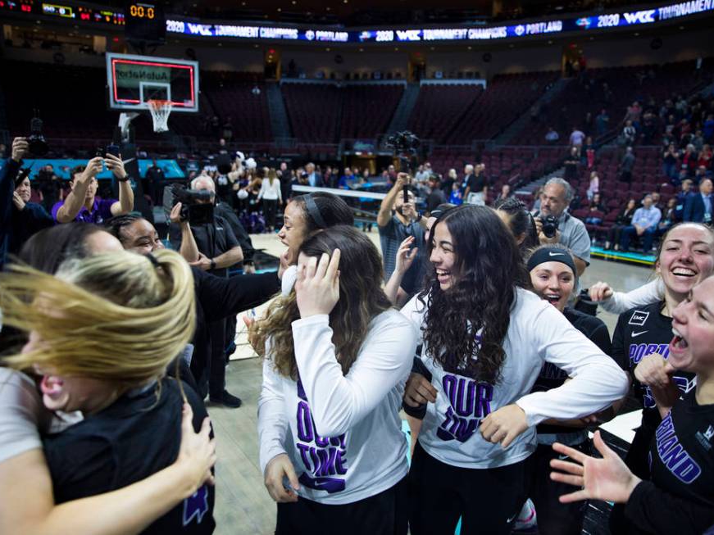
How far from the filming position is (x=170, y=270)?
1.11m

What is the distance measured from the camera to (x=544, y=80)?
22601 millimetres

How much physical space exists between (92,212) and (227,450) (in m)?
2.45

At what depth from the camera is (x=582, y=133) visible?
55.0ft

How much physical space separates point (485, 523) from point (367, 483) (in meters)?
0.49

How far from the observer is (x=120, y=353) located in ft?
3.05

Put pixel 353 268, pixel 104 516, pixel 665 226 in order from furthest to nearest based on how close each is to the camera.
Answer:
pixel 665 226 > pixel 353 268 > pixel 104 516

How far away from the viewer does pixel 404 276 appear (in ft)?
12.3

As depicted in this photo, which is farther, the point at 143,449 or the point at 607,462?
the point at 607,462

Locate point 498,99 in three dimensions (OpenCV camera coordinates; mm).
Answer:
(6304, -7479, 22757)

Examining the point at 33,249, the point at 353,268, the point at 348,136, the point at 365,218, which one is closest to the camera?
the point at 33,249

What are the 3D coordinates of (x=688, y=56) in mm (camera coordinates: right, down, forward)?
(12901, -8212, 20047)

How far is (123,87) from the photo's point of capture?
423 inches

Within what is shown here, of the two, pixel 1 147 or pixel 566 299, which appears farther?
pixel 1 147

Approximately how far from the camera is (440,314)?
1.84m

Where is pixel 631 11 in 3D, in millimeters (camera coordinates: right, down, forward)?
(9930, -9255, 18579)

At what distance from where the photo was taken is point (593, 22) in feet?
64.1

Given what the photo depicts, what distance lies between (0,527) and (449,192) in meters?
13.4

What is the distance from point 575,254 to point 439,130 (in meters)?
19.5

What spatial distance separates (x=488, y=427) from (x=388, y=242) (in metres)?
3.03

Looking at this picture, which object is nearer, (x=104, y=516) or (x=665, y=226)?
(x=104, y=516)

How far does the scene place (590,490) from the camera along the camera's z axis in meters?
1.38

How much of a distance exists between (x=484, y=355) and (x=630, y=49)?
2463 centimetres
